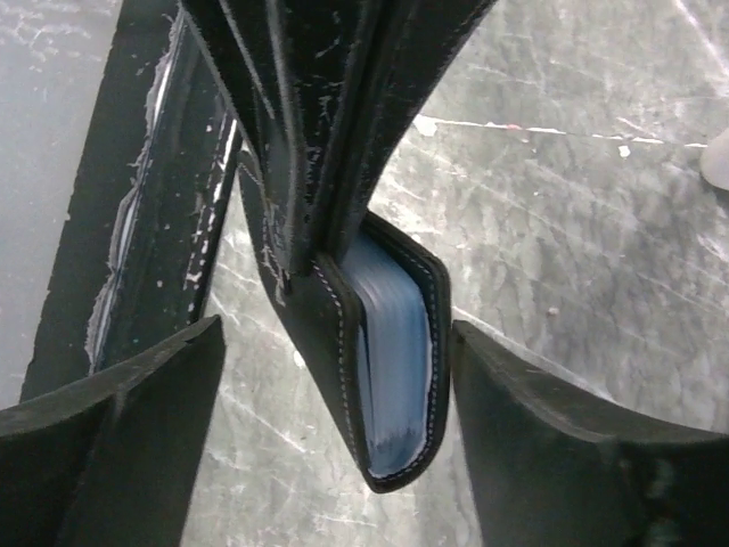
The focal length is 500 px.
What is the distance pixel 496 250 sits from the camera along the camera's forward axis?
1.034 ft

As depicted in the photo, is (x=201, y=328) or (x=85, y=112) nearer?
(x=201, y=328)

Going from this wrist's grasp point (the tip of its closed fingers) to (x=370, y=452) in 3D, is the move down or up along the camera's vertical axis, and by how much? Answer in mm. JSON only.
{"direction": "down", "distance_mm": 30}

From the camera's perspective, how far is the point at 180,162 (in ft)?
1.171

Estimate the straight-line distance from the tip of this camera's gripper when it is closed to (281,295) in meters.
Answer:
0.019

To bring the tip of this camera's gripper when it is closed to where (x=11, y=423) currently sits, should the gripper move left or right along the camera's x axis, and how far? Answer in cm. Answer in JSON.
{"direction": "left", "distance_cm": 4.3}

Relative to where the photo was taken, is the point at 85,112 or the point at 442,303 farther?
the point at 85,112

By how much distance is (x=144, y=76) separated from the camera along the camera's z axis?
1.211 feet

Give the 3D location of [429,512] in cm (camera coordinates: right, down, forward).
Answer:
(3.9, 14.2, 29.6)

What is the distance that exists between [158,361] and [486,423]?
0.236 ft

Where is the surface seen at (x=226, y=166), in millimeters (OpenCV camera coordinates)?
(-99, -76, 351)

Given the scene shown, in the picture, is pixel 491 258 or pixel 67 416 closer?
pixel 67 416

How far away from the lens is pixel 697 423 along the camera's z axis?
11.16 inches

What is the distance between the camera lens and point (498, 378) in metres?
0.100

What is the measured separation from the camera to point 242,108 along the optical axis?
0.383 ft

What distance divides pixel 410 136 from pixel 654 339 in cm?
19.6

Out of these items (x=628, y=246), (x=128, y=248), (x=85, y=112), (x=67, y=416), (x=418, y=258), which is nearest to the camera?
(x=67, y=416)

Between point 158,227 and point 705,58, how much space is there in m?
0.381

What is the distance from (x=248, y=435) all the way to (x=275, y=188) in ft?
0.804

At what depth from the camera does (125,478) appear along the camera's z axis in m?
0.087

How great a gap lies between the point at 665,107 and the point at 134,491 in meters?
0.355

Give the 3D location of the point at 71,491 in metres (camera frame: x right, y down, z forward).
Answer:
(-0.043, 0.032, 0.070)

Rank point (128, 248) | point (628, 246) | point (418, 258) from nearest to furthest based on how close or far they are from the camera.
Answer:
point (418, 258), point (628, 246), point (128, 248)

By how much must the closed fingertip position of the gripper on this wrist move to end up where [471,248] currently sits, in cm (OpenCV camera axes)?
(7.7, -3.4, 16.8)

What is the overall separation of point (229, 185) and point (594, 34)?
0.268 meters

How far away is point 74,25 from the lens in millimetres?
388

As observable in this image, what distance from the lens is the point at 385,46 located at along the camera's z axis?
0.260 ft
